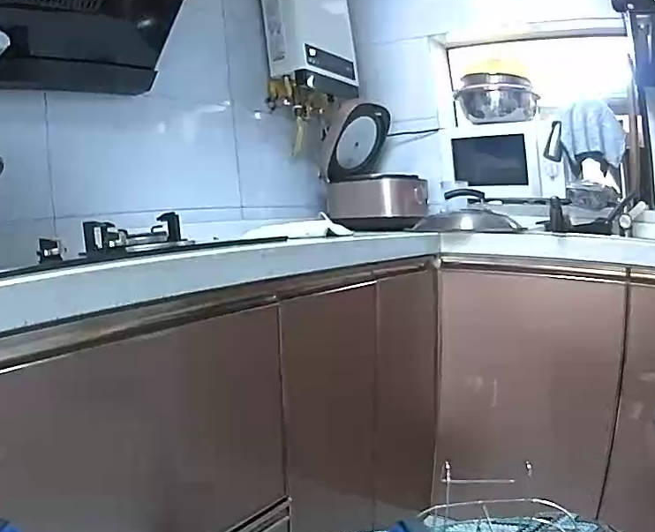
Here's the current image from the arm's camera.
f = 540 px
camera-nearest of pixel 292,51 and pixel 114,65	pixel 114,65
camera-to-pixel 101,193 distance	1138 millimetres
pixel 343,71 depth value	1734 millimetres
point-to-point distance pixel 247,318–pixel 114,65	734 millimetres
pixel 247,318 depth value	698 millimetres
